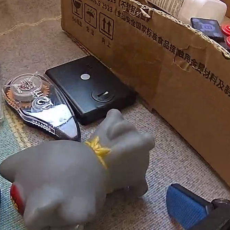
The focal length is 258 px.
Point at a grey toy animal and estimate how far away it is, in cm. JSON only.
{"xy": [72, 174], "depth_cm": 10.8}
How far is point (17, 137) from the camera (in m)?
0.18
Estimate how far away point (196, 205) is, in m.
0.10
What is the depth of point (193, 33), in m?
0.13
